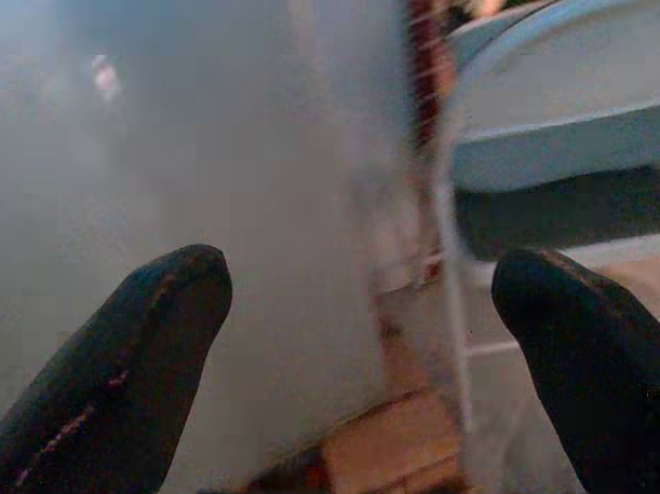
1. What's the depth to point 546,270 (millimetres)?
~87 mm.
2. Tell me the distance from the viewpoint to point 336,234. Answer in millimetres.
~488 mm.
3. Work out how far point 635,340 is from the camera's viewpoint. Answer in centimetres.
~6.5 cm.
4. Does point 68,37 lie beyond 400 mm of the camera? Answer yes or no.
No.
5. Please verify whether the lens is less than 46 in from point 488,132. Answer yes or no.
Yes.
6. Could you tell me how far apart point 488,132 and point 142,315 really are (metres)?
~0.556 m.
